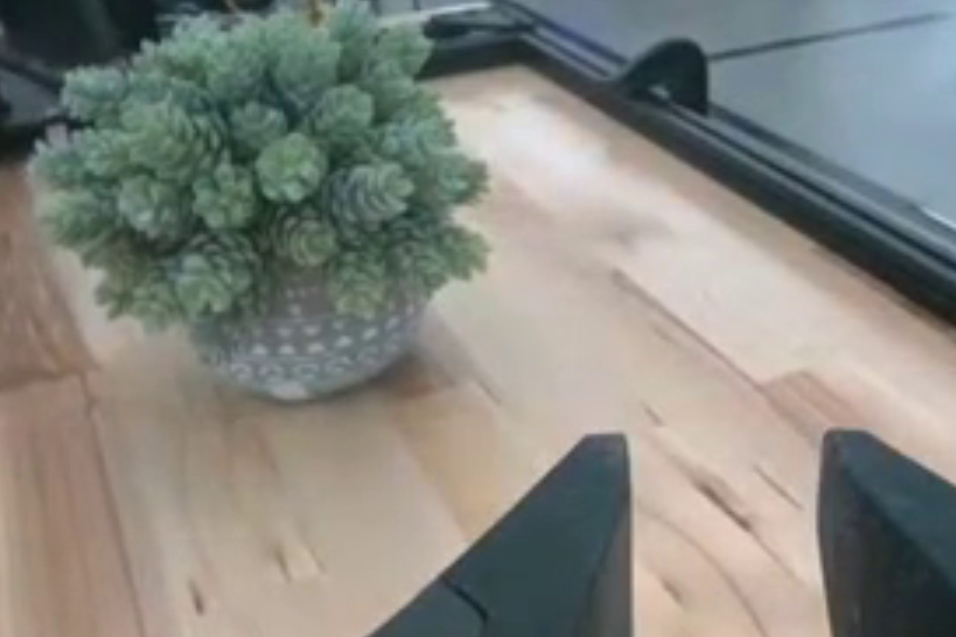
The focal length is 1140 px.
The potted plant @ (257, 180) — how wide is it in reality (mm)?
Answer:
129 millimetres
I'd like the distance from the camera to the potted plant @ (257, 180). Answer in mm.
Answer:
356 millimetres
